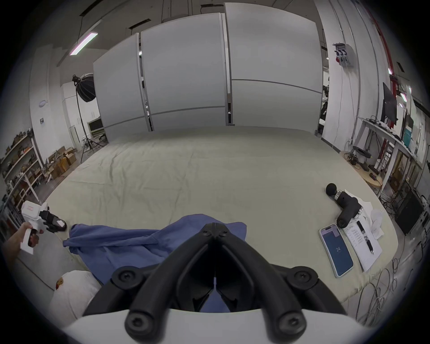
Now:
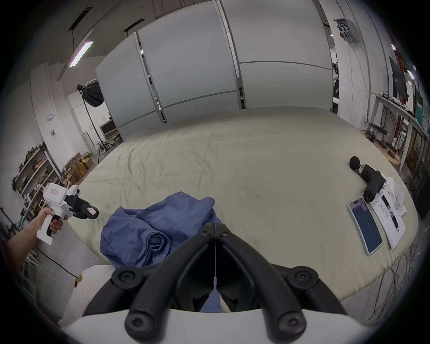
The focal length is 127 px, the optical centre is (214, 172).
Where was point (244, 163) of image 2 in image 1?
[221, 184]
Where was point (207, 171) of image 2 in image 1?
[185, 189]
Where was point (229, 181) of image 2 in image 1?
[205, 202]
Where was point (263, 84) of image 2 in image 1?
[252, 102]
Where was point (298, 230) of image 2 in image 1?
[266, 254]
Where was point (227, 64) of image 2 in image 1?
[220, 79]
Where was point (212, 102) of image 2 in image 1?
[199, 115]
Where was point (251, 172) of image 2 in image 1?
[227, 195]
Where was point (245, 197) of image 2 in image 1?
[218, 219]
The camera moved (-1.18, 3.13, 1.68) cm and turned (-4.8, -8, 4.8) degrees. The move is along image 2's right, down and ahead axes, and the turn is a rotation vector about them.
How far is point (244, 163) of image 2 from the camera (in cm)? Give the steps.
Match in image 1: (221, 184)
Lens distortion: small
Corrected for the turn = (221, 184) rotated by (4.8, 8, -4.8) degrees = (240, 172)
Shift in y = 172 - 163 = 9 px, too small to triangulate
Depth by eye ≈ 40.9 cm
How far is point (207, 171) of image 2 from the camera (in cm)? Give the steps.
Match in image 1: (185, 189)
Lens distortion: small
Corrected for the turn = (185, 189) rotated by (4.8, 8, -4.8) degrees = (204, 180)
Shift in y = 180 - 171 = 9 px, too small to triangulate
Depth by eye ≈ 41.9 cm
